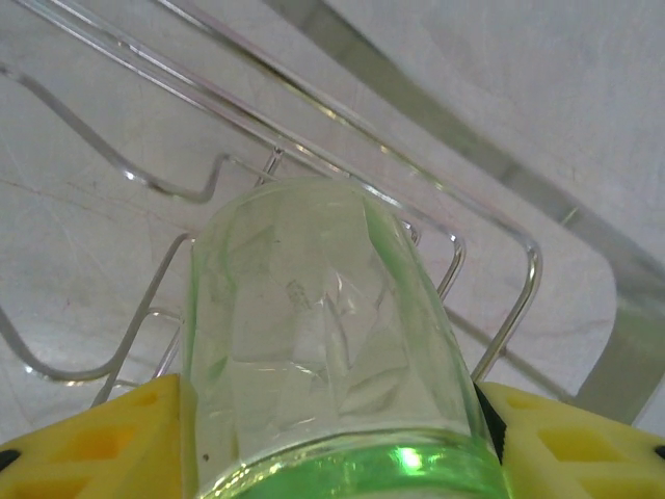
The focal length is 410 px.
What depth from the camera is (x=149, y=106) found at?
5.80 inches

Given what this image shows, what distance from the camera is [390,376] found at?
6.8 centimetres

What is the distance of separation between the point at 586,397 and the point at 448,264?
141 millimetres

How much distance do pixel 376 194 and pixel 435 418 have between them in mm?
123

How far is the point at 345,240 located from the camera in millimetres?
87

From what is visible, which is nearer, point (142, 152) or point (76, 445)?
point (76, 445)

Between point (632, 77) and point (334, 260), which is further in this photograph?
point (632, 77)

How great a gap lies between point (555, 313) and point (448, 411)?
0.187m

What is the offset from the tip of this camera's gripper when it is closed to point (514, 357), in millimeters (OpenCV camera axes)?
(102, 24, 132)

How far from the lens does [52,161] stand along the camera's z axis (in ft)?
0.476

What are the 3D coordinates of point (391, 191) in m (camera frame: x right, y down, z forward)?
(0.028, -0.026, 0.179)

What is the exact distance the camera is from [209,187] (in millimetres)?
160

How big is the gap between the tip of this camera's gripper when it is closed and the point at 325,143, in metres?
0.108

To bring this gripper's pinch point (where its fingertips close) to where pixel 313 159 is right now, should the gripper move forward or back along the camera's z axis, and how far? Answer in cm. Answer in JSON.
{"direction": "forward", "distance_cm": 7.4}

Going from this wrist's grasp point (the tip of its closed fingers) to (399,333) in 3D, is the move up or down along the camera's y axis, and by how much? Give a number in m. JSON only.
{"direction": "up", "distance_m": 0.020}

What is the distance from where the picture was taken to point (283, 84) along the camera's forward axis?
6.14 inches

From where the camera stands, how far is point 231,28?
14.6 centimetres

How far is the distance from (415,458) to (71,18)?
0.164m

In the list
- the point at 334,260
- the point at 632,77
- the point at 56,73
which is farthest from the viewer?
the point at 632,77

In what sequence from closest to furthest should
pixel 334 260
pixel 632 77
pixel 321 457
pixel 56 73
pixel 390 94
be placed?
pixel 321 457
pixel 334 260
pixel 56 73
pixel 390 94
pixel 632 77

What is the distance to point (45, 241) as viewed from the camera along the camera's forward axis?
152mm

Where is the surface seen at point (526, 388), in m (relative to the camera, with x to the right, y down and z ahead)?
(0.115, 0.079, 0.234)

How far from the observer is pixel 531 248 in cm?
20.6

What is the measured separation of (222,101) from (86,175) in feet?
0.187

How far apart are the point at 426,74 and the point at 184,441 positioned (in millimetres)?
158

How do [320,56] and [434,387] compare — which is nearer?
[434,387]

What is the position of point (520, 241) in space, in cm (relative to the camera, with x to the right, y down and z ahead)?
(9.6, -0.5, 20.4)
